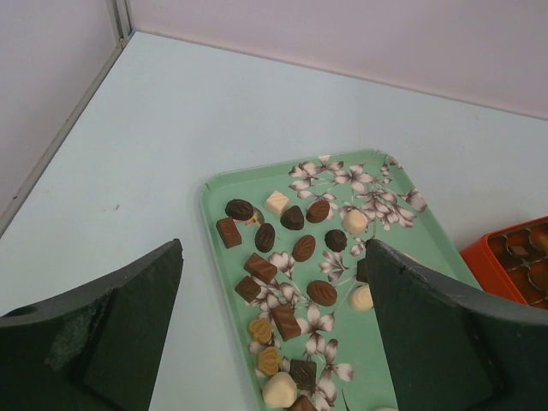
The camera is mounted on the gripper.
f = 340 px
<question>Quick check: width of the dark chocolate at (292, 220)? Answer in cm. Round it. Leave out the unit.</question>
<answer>3</answer>
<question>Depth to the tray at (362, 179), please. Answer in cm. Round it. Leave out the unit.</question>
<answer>50</answer>
